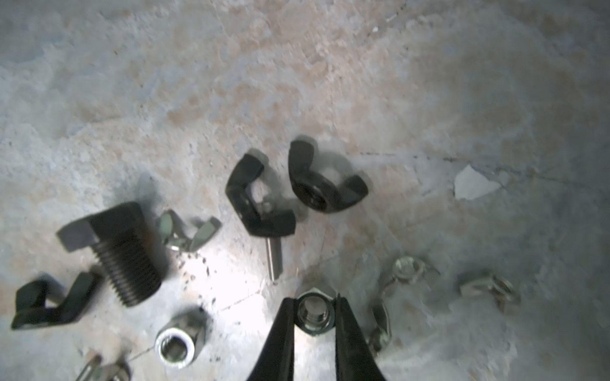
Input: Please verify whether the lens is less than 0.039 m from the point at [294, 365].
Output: No
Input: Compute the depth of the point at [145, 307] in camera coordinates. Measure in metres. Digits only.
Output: 0.105
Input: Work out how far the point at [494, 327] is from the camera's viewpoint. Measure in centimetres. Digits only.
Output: 10.5
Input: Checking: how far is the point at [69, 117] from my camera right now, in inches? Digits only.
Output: 3.9
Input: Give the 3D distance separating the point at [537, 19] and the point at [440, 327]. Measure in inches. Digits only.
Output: 5.5
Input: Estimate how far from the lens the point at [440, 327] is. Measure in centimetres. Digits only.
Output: 10.5
